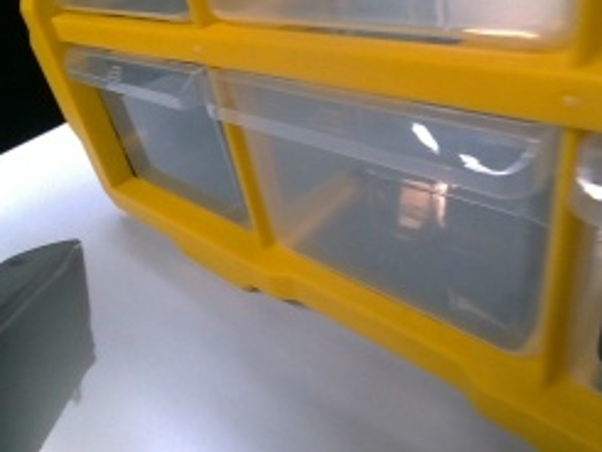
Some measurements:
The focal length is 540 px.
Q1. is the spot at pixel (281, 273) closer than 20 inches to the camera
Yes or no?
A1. yes

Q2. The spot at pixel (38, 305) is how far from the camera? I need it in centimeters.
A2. The camera is 7.3 centimeters from the spot at pixel (38, 305).

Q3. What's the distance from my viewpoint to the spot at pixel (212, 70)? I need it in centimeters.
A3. Maybe 18.2 centimeters.

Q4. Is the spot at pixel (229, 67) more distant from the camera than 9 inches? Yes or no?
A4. no

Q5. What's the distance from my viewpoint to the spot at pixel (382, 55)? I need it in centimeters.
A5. 12.9 centimeters, roughly.

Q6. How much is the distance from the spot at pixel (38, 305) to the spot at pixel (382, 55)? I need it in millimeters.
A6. Roughly 95 millimeters in a straight line.

